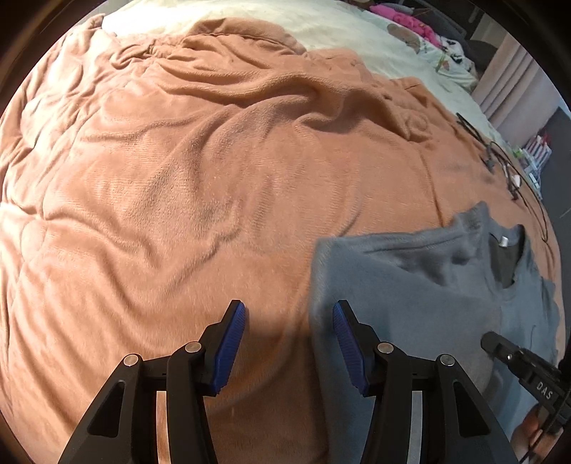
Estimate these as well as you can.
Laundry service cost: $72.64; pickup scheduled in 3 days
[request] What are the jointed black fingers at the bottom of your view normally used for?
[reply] Gripping and picking up objects
[request] For this image, is the camera closer to the spot at pixel (255,351) or not, when compared with the spot at pixel (336,91)? Answer yes or no.
[reply] Yes.
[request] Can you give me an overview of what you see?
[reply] A rumpled peach-orange cloth is spread across most of the view, with a blue-grey garment lying on it at the right. Black gripper fingers reach in from the bottom and right edges. Pale fabric and some assorted items, including something bright pink, are visible toward the top right.
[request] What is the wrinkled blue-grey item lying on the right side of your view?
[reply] It is a piece of blue-grey fabric that looks like a garment.
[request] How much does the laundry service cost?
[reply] The laundry service costs $72.64.
[request] Quick one: depth of the rumpled orange blanket seen at (178,178), in cm?
[reply] 12.9
[request] What's the depth to the spot at pixel (362,237), in cm?
[reply] 14.3
[request] The spot at pixel (315,393) — depth, in cm?
[reply] 10.6
